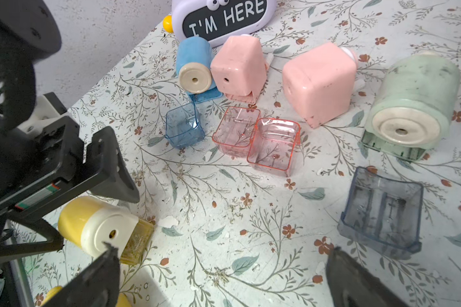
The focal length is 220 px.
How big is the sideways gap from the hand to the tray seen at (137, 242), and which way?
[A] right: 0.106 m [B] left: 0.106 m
[B]
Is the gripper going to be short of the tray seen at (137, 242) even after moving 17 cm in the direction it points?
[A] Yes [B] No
[B]
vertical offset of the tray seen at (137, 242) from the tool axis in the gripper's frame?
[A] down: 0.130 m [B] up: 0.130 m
[A]
